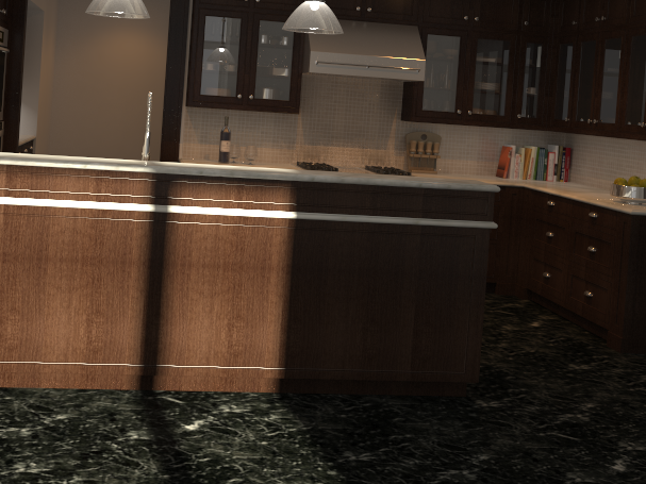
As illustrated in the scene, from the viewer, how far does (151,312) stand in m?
4.52

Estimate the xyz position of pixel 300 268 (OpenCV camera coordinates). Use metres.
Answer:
(-0.11, 0.13, 4.63)

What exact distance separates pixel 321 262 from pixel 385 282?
0.34 m

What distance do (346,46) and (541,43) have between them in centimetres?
174

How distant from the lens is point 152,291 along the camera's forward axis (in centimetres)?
450

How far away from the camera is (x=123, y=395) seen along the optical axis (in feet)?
14.9

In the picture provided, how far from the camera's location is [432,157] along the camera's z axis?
7954mm

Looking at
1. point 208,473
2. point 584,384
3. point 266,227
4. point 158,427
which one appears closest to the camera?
point 208,473

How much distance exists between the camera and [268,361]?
15.3ft

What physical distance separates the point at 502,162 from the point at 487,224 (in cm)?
349

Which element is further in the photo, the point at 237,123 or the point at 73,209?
the point at 237,123

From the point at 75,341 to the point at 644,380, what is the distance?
319cm

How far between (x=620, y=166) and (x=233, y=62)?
3.14 m

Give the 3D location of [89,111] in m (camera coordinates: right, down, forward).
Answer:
(-2.75, -1.53, 10.89)

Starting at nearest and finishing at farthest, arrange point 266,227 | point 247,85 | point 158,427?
point 158,427, point 266,227, point 247,85

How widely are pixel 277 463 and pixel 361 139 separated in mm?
4455

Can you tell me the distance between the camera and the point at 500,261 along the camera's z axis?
25.3ft

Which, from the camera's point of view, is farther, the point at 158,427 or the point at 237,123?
the point at 237,123

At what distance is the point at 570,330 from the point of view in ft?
21.9

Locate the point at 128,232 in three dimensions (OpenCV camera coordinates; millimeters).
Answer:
(-920, -46, 4436)

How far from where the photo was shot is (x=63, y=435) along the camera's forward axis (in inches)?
157

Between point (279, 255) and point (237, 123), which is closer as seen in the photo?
point (279, 255)

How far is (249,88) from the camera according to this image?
741 cm
